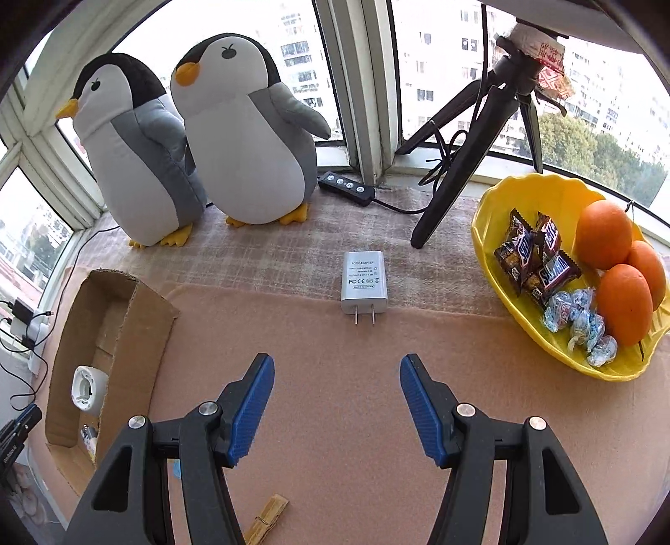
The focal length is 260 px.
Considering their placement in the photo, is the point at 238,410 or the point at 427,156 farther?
the point at 427,156

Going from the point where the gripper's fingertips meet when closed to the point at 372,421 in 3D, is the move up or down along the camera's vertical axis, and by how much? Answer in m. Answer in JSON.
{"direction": "down", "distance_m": 0.055}

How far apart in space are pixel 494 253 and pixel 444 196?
6.1 cm

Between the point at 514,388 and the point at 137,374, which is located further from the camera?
the point at 137,374

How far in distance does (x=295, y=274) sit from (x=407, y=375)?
161 millimetres

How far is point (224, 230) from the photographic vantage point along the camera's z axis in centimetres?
29.0

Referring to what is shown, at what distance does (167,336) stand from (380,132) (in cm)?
30.8

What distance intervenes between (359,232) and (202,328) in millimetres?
180

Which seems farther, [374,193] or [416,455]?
[374,193]

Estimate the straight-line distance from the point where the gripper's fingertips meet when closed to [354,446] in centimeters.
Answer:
8.0

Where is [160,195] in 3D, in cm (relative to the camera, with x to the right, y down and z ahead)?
(-21.1, -11.5, 24.2)

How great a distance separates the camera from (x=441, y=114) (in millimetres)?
180

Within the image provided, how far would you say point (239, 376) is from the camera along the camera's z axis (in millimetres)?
198

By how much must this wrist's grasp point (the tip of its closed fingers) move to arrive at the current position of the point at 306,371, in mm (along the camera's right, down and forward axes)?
(-24, 25, 63)

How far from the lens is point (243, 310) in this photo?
0.227 meters

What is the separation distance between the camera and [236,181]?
218mm

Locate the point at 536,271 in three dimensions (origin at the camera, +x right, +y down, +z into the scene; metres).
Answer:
(0.168, -0.017, 0.169)

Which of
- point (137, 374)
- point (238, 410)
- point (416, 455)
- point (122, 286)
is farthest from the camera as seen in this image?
point (122, 286)

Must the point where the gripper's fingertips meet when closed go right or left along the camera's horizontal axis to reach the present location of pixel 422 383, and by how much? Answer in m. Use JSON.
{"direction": "right", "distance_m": 0.031}

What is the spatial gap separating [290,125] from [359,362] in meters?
0.205

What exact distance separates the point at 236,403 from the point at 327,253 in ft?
0.602

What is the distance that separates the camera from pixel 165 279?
0.271m

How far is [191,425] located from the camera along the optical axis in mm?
63

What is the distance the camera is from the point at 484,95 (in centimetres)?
12.8

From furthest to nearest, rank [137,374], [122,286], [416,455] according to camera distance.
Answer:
1. [122,286]
2. [137,374]
3. [416,455]

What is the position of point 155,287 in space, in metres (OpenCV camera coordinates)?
(-0.228, -0.005, 0.268)

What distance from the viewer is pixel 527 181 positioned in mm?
184
